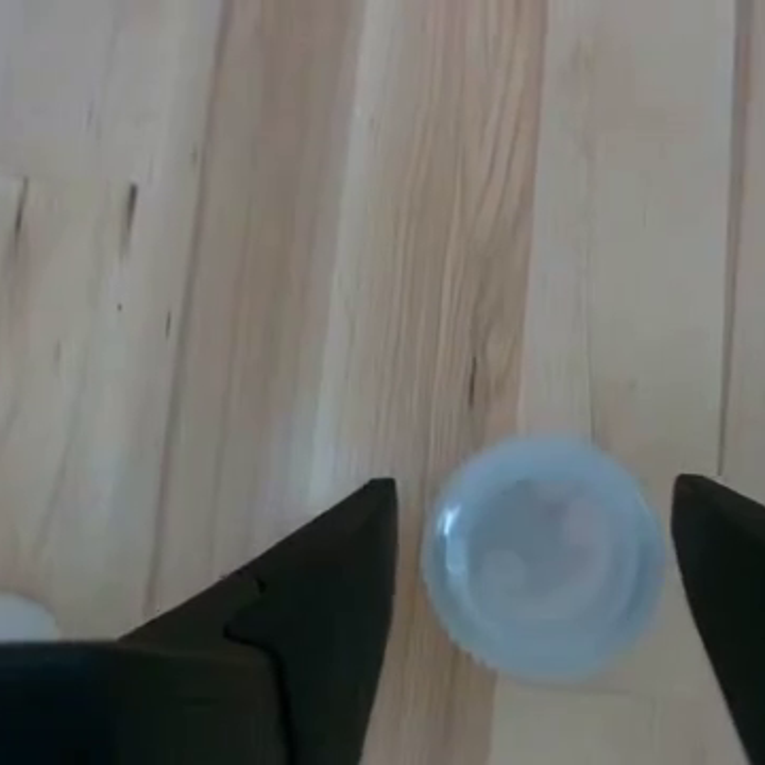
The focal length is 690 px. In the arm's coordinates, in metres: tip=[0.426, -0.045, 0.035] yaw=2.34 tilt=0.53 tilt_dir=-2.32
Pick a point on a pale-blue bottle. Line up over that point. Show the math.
Pale-blue bottle: at (540, 559)
Going straight down, the gripper lands at: (527, 512)
Offset right in the picture ≈ 0.003 m
Offset up in the picture ≈ -0.010 m
Picture right, in the arm's axes = (cos(yaw), sin(yaw)) = (cos(2.34), sin(2.34)) = (-0.696, 0.718)
Picture up, in the arm's axes = (-sin(yaw), cos(yaw)) = (-0.718, -0.696)
Move = offset right × picture right + offset up × picture up = 0.003 × (-0.696, 0.718) + (-0.010) × (-0.718, -0.696) = (0.005, 0.009) m
New position = tip + move = (0.426, -0.045) + (0.005, 0.009) = (0.431, -0.036) m
Distance to move = √(0.005² + 0.009²) = 0.010 m
Lined up before moving (within 0.02 m)? 0.010 < 0.02, so yes
